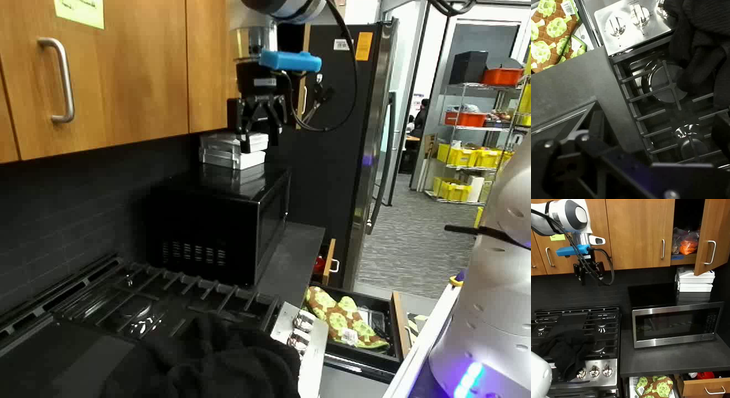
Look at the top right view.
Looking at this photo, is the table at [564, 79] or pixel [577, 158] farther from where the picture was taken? the table at [564, 79]
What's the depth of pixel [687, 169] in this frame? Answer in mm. 96 millimetres
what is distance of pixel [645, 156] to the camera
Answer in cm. 69.6 centimetres
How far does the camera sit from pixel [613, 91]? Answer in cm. 64.4 centimetres
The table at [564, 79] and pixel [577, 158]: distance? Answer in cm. 57.2 centimetres
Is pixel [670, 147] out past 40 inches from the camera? no
